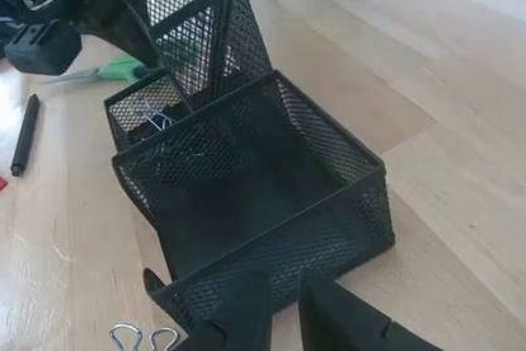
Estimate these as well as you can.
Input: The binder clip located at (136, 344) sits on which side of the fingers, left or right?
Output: left
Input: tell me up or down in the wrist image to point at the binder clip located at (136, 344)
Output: down
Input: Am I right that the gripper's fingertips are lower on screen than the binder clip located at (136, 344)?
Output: no
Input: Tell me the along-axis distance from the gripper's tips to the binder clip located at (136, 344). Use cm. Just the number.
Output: 7.7
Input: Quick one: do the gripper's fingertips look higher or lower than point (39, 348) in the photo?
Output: higher
